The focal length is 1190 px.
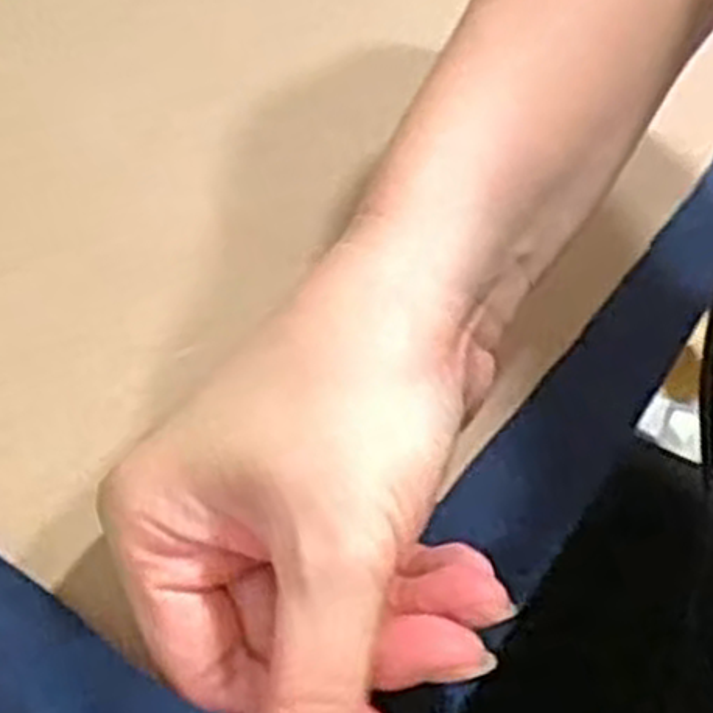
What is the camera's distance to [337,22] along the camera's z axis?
1.888ft

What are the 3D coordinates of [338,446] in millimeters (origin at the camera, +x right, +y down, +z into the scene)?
(-4, 18, 251)

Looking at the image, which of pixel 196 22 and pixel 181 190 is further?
pixel 196 22

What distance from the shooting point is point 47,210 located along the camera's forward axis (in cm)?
43.5

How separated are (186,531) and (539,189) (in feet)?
0.379

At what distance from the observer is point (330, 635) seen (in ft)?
0.819

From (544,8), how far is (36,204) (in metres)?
0.219

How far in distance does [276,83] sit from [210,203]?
0.104 meters

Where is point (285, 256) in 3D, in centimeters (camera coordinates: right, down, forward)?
(-2.5, -3.6, 42.0)

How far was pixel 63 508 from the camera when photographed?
1.072 ft

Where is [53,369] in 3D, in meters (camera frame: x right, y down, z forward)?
(-0.093, 0.003, 0.372)

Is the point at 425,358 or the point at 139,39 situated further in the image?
the point at 139,39

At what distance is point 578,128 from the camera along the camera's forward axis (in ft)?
0.968

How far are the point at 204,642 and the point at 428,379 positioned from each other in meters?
0.076

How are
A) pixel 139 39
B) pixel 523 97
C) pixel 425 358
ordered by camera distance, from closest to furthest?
pixel 425 358 < pixel 523 97 < pixel 139 39

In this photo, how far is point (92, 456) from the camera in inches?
13.53

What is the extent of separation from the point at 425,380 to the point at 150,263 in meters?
0.180

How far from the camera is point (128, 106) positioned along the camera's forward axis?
0.491 m

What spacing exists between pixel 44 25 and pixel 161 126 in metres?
0.107

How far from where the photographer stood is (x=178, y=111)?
491mm

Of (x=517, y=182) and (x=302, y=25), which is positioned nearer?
(x=517, y=182)

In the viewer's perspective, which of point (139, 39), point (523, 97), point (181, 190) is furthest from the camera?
point (139, 39)

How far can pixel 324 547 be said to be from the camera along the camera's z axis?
0.248 m
